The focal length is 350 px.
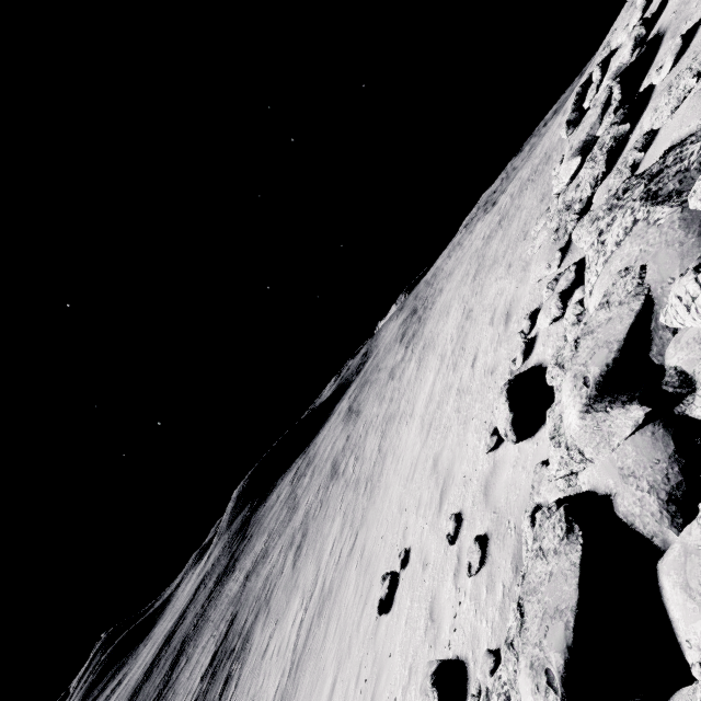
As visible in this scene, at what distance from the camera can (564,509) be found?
8.48ft

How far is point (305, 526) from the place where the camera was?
34.6 metres

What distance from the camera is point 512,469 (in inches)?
188

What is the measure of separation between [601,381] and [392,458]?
607 inches

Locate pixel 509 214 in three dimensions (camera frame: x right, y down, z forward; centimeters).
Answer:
(815, -697, 1792)

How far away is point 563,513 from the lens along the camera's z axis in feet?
8.46

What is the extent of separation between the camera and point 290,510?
46.7 metres

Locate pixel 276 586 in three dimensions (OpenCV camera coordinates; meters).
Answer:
(-6.76, 21.59, 32.06)

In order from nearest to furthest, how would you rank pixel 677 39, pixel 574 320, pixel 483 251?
pixel 574 320 < pixel 677 39 < pixel 483 251

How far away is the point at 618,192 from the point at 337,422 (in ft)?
180

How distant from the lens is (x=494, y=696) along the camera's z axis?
281 centimetres

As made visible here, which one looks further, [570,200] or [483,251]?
[483,251]

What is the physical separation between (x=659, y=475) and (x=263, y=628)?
35762 mm

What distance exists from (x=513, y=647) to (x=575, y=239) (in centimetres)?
568

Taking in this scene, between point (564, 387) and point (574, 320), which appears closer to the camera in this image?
point (564, 387)

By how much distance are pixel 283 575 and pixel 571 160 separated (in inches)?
1436

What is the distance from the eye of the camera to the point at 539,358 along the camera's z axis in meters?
5.41

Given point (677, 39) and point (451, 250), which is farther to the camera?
point (451, 250)

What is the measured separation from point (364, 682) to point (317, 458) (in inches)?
1826

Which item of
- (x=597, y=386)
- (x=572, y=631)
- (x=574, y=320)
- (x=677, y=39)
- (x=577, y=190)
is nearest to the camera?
(x=572, y=631)

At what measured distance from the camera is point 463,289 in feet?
69.1

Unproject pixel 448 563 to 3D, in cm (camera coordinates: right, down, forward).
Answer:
(162, 352, 580)

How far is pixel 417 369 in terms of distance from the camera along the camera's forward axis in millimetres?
23312
